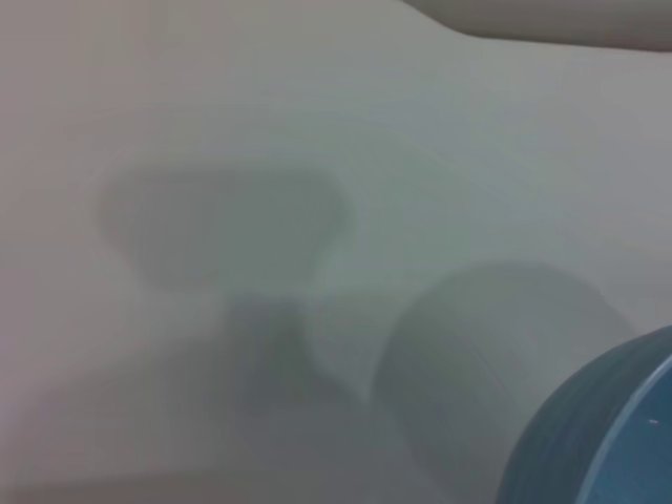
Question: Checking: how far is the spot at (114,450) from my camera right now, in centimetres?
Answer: Somewhere near 23.6 centimetres.

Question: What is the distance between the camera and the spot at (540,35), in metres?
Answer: Roughly 0.375 metres.

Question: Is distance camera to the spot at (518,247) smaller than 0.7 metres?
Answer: Yes

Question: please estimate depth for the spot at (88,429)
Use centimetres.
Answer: It's roughly 23.6 centimetres from the lens.

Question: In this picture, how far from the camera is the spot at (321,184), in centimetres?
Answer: Depth: 29.4 centimetres.

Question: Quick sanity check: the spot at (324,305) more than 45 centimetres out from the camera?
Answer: No

